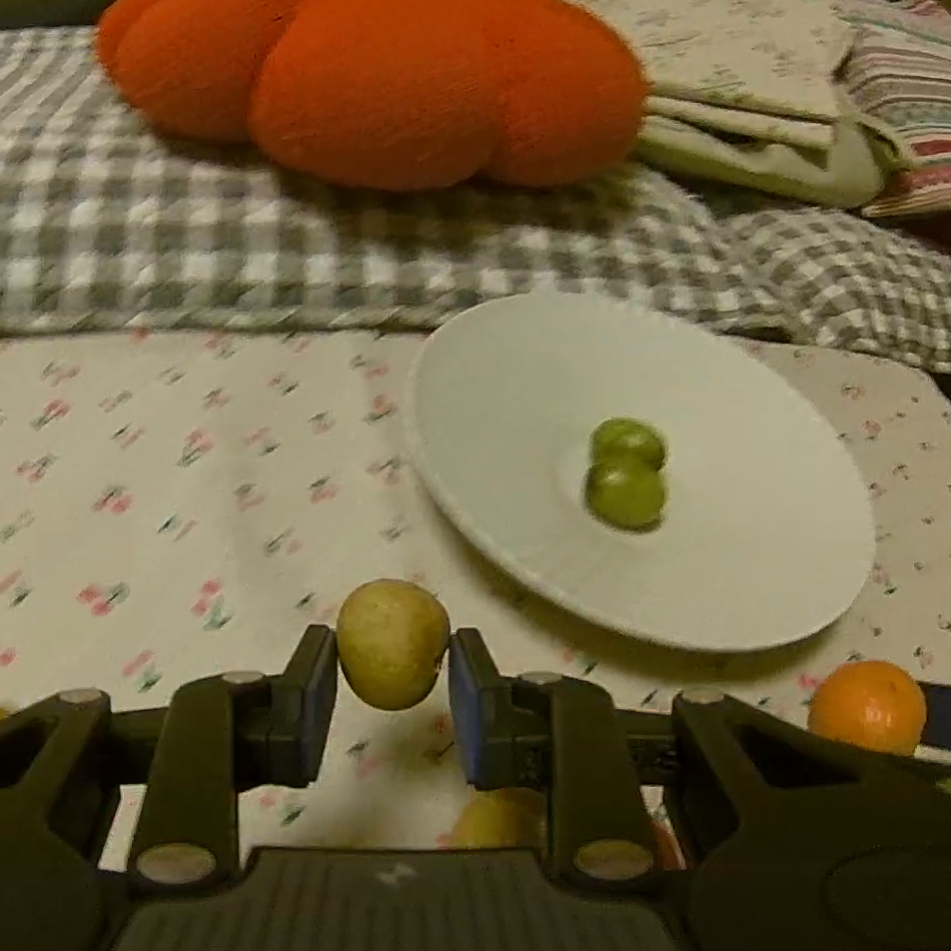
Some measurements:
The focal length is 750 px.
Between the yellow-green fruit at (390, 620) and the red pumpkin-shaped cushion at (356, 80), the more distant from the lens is the red pumpkin-shaped cushion.
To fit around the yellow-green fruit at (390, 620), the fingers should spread 0.9 inches.
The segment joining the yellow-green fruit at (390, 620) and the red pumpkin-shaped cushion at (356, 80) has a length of 10.9 inches.
